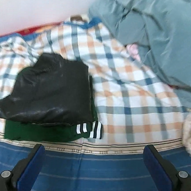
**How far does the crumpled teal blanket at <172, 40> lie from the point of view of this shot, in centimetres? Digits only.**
42.2

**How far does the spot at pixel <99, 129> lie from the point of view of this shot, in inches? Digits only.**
16.4

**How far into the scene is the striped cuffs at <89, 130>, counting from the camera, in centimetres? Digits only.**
39.2

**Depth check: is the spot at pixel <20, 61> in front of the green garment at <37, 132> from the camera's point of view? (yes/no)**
No.

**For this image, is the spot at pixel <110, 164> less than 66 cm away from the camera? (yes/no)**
Yes.

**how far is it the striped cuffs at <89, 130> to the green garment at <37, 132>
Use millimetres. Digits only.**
160

